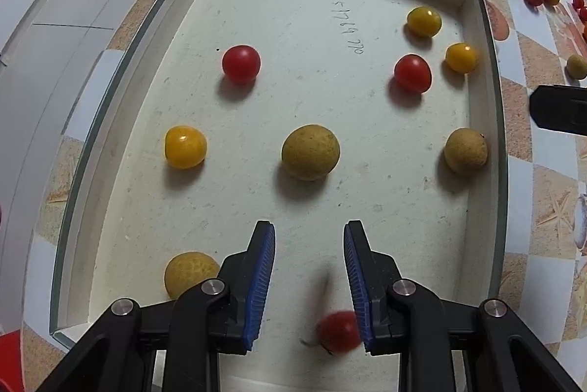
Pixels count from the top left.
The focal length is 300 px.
the on-screen vertical direction for getting the red cherry tomato at pixel (x=413, y=73) to the greenish-brown round fruit at pixel (x=309, y=151) is down
the location of the red cherry tomato at pixel (x=413, y=73) relative to the yellow tomato at pixel (x=184, y=145), in camera left/right, up/down, forward/back: 12.1 cm to the right, 4.2 cm up and 2.7 cm forward
For the yellow tomato at pixel (x=184, y=145) to get to the greenish-brown round fruit at pixel (x=309, y=151), it must be dragged across the image to the right.
